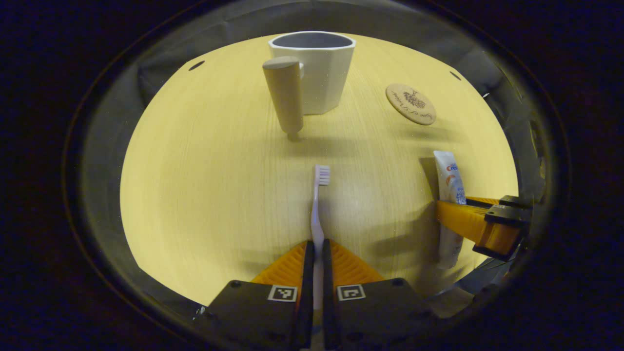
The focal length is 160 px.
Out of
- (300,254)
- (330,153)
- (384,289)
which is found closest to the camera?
(384,289)

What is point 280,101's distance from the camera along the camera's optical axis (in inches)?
3.74

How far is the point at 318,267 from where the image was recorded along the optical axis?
11.6 centimetres

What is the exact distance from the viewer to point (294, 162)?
0.157 meters

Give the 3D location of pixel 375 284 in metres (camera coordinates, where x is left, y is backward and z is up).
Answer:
(-0.034, -0.062, -0.065)

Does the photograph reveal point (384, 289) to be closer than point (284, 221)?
Yes

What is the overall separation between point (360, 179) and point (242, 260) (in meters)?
0.162

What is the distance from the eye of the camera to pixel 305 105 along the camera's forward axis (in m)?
0.149

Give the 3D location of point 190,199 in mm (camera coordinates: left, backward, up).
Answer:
(151, -146, -27)

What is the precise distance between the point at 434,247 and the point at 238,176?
0.850ft

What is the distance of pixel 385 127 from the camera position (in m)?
0.168

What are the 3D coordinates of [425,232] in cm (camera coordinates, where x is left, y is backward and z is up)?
(-13.6, -14.4, -7.3)

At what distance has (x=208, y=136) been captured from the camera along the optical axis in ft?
0.533

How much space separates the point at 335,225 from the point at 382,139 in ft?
0.398

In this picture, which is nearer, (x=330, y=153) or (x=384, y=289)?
(x=384, y=289)

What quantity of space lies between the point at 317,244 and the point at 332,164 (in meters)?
0.091

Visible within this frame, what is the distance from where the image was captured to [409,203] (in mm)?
150

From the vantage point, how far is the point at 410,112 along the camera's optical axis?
17.1 cm

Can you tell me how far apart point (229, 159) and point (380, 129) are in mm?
180

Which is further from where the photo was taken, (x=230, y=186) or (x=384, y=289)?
(x=230, y=186)

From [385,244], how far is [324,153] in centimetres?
13.0

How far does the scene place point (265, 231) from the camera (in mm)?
143

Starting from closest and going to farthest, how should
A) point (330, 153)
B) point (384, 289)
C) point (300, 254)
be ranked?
point (384, 289)
point (300, 254)
point (330, 153)
